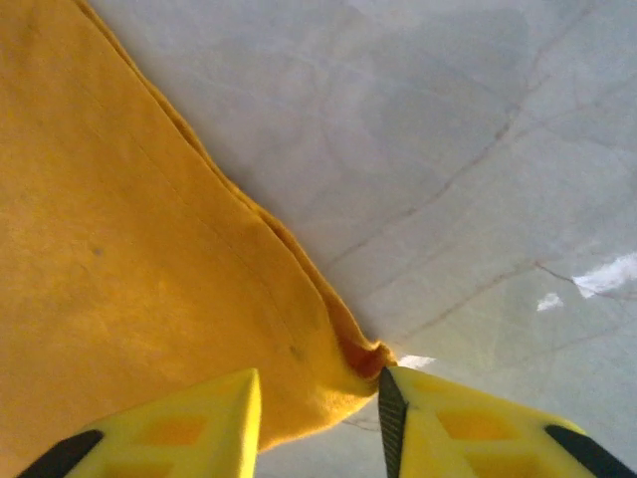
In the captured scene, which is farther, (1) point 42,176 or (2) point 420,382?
(1) point 42,176

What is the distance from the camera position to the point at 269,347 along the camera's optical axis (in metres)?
0.106

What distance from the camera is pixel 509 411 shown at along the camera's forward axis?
67 mm

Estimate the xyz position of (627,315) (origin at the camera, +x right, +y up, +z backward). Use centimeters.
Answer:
(6.7, -1.6, -8.3)

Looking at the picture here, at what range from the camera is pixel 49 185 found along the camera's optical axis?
0.355 ft

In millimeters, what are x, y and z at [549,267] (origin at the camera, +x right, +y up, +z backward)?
(51, -6, -84)

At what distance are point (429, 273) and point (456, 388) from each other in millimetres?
26

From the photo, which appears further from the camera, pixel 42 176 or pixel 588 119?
pixel 42 176

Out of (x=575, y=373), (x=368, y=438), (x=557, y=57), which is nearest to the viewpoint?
(x=557, y=57)

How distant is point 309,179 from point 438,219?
3.1 cm

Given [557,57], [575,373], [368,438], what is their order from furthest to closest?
[368,438], [575,373], [557,57]

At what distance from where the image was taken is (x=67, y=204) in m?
0.109

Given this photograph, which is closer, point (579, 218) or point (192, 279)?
point (579, 218)

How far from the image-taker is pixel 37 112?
10.0cm

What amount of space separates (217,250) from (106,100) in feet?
0.148

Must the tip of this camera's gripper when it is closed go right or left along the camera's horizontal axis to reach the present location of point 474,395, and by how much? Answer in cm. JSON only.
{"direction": "right", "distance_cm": 2.9}

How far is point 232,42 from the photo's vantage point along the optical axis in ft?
0.279

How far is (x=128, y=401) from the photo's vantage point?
0.135 metres

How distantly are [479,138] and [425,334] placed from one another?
4.8 centimetres

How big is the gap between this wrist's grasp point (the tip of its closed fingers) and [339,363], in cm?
0.9

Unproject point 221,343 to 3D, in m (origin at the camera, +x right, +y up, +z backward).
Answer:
(-0.027, -0.030, -0.113)

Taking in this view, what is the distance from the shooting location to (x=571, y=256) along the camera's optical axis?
0.082 meters

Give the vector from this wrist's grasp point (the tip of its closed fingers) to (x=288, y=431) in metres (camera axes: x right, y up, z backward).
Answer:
(-0.009, -0.020, -0.020)

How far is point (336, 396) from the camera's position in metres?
0.102

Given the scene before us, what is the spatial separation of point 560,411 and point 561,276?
0.121 ft

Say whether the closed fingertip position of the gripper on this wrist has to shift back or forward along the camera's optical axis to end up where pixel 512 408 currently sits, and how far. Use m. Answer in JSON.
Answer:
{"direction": "back", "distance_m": 0.024}
